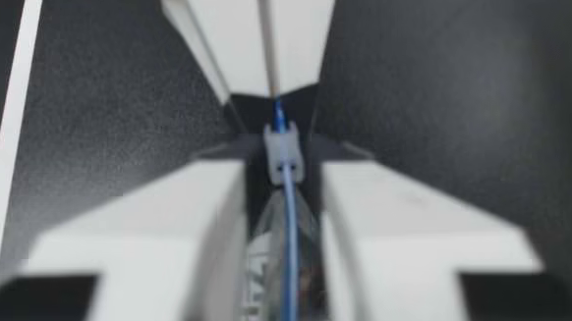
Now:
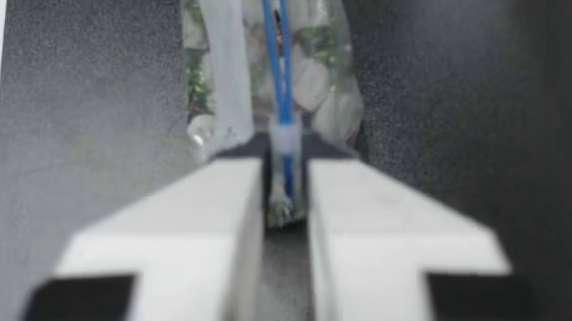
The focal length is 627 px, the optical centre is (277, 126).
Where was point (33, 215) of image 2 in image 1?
out of view
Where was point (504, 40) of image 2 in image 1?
out of view
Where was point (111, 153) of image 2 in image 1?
out of view
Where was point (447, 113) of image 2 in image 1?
out of view
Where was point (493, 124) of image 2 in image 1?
out of view
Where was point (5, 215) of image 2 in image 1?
out of view
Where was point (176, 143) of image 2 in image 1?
out of view
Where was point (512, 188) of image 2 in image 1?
out of view
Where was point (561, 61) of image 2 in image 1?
out of view
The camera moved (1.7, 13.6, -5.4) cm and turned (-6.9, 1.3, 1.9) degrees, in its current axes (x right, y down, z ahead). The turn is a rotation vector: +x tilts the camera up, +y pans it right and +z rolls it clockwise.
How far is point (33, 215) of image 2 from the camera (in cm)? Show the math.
In image 1: out of view, so can't triangulate
Depth ≈ 29.3 cm
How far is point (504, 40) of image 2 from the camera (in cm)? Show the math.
In image 1: out of view, so can't triangulate
Depth ≈ 32.4 cm
